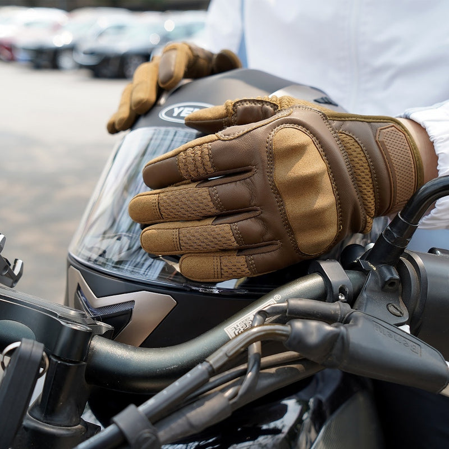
(1) is the point at [431, 286] further away than 30cm from cam
Solution: yes
(2) is the black motorcycle helmet at [141, 274] further away than 92cm from cam
Solution: no
(3) is the tan leather glove at [273, 187] further away than 90cm from cam
Solution: no
(4) is the clear helmet visor further away than 100cm from cam
Solution: no
(5) is the glove cuff at [380, 161] further away than 20cm from cam
Solution: yes
